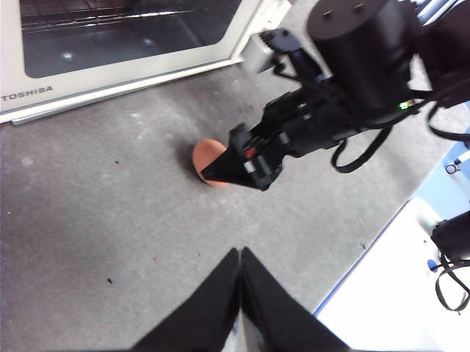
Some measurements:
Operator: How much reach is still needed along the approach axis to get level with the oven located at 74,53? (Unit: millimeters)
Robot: 197mm
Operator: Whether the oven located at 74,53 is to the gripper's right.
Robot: no
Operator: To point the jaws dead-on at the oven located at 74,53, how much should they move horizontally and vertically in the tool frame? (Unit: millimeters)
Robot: left by 141mm and up by 70mm
